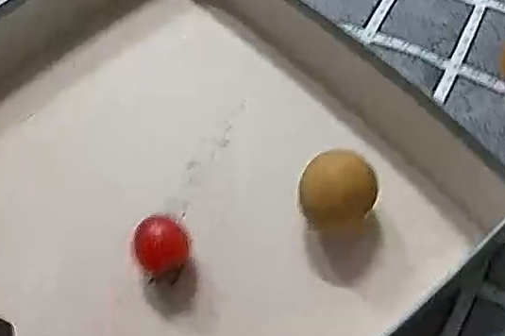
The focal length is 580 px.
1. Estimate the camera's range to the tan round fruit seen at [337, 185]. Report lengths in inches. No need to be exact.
7 inches.
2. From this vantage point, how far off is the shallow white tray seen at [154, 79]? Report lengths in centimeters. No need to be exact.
Around 24 centimeters.
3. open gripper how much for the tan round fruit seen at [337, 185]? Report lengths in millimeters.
Approximately 25 millimeters.
